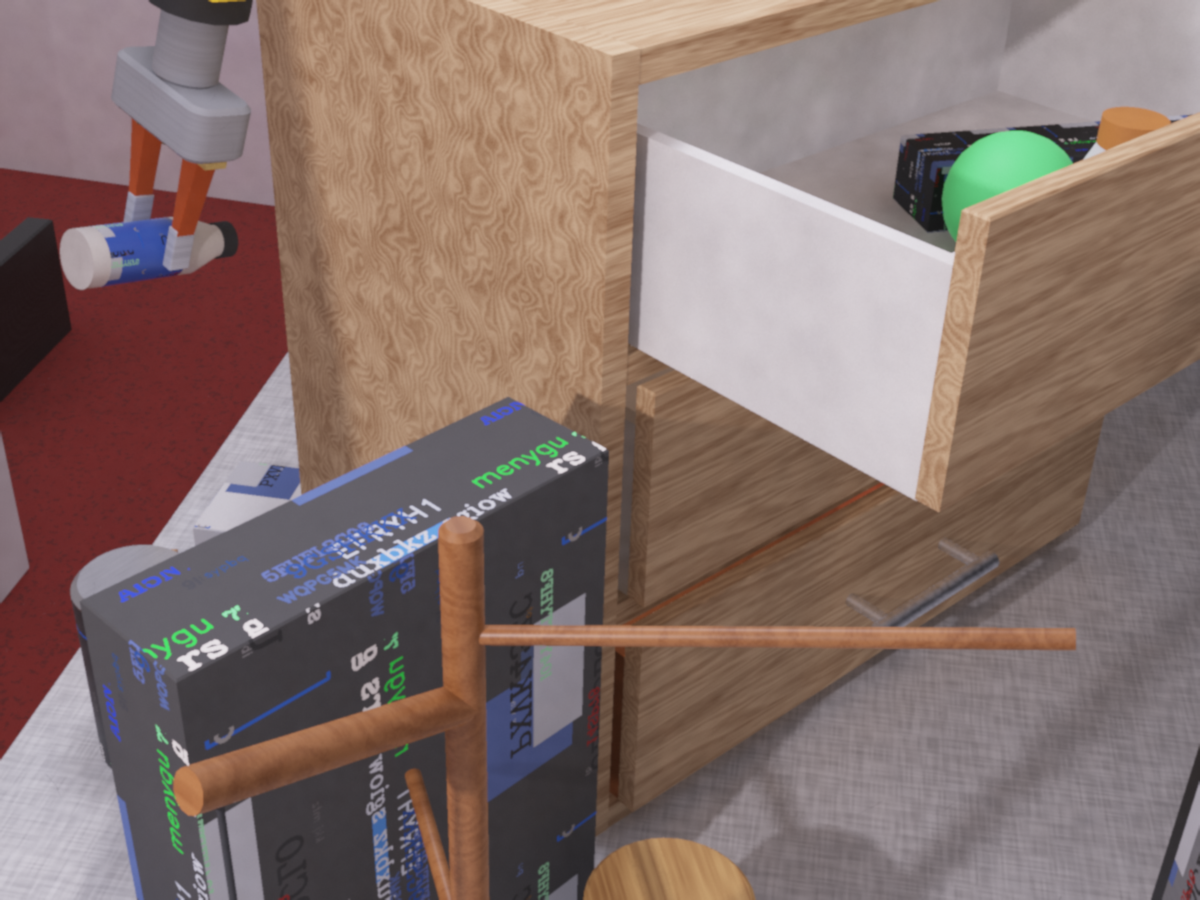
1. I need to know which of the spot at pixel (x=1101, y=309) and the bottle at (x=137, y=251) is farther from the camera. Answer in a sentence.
Of the spot at pixel (x=1101, y=309) and the bottle at (x=137, y=251), the camera is farther from the bottle at (x=137, y=251).
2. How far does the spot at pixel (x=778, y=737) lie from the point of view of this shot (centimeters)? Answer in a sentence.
From where the picture was taken, the spot at pixel (x=778, y=737) is about 92 centimeters away.
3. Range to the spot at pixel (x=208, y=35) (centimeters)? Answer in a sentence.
From where the picture was taken, the spot at pixel (x=208, y=35) is about 113 centimeters away.
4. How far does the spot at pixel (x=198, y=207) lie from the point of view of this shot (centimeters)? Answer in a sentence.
The camera is separated from the spot at pixel (x=198, y=207) by 120 centimeters.
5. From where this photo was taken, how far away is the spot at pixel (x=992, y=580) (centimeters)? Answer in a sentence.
Along the camera's viewing axis, the spot at pixel (x=992, y=580) is 106 centimeters out.
